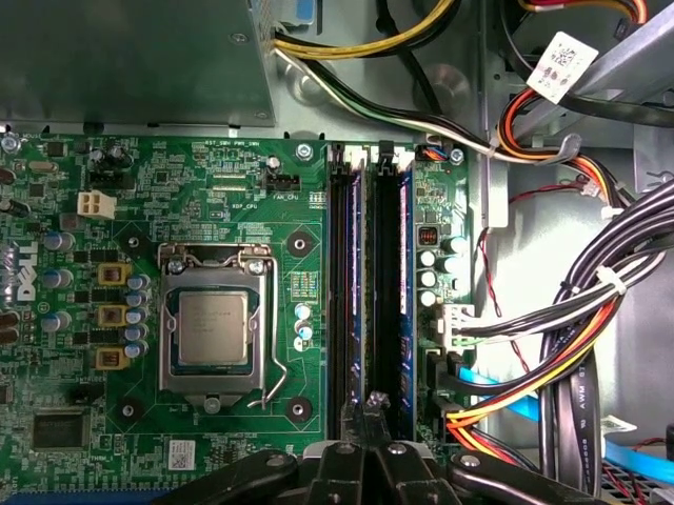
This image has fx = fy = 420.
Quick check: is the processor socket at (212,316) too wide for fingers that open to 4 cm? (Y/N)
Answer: N
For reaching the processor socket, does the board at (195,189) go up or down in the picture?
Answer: down
